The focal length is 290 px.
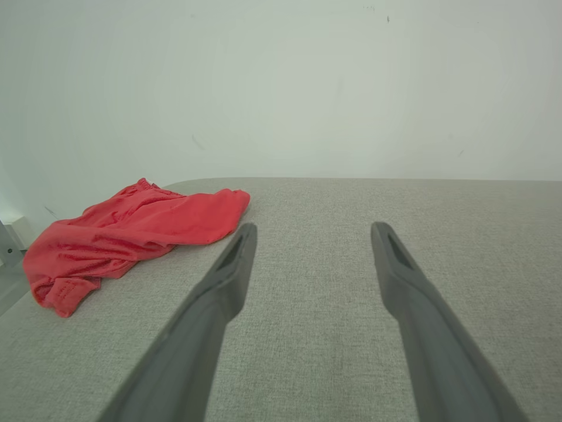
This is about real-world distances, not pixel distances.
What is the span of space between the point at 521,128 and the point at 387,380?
61.9 cm

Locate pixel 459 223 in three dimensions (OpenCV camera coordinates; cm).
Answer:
(20.7, 1.4, 30.9)

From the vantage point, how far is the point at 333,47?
1.749 feet

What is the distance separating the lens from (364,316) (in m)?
0.219

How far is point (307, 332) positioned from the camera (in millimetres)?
215

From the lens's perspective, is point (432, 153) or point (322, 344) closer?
point (322, 344)

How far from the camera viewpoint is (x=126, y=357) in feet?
0.713

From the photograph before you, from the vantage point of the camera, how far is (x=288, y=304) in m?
0.239

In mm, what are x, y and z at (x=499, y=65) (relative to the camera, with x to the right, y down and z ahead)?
(410, -276, 492)

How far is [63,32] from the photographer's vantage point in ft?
1.984

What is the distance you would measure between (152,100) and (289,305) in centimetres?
57.8

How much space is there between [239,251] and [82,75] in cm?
74.1

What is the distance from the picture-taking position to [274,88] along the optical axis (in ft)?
1.914

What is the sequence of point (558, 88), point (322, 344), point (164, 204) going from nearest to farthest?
point (322, 344), point (164, 204), point (558, 88)

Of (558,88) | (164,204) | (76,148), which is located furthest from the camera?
(76,148)

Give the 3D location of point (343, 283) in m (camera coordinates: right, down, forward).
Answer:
(0.057, 0.065, 0.249)

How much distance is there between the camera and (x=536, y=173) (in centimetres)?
56.2

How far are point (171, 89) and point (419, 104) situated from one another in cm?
50.7

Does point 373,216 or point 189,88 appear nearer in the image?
point 373,216

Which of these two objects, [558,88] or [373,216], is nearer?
[373,216]

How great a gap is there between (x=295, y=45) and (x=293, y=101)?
0.099m

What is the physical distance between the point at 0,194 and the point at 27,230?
11.6cm

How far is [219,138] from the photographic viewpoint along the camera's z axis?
2.124 ft
